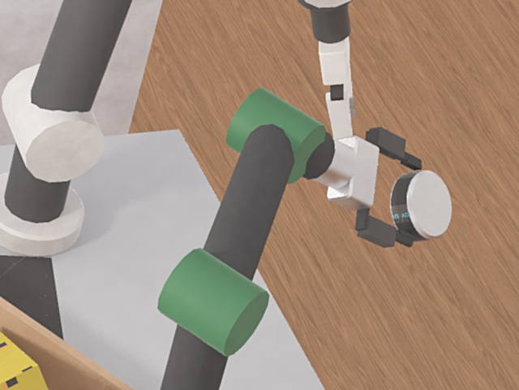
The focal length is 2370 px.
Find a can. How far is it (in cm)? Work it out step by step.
Position in the image: (421, 205)
Endpoints: (415, 171), (425, 240)
Span in the image = √((425 - 415)² + (240 - 171)²) = 70 px
True span ≈ 8.4 cm
Depth = focal length · true span / span in the image = 2370 · 8.4 / 70 = 284.4 cm
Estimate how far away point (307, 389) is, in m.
2.971
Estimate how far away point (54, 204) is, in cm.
302.1
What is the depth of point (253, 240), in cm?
249.6
